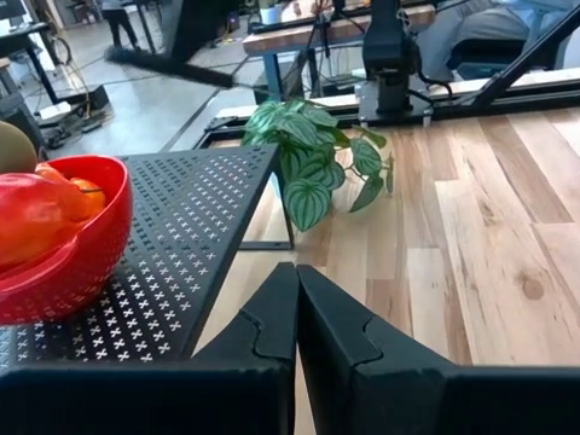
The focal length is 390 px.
Depth to the fruit at column 9, row 224, please. It's roughly 7.2 inches from the lens.
From the camera, how far is the spot at pixel column 424, row 257? Looks like 17.4 inches.
dist the fruit at column 9, row 224 to the spot at pixel column 342, row 135? Just about 16.2 inches.
How far away from the viewer does the spot at pixel column 419, row 131 sit? Roughly 27.5 inches.
Please compute the straight-line distance between the spot at pixel column 317, row 236 and the spot at pixel column 42, row 406. 18.8 inches
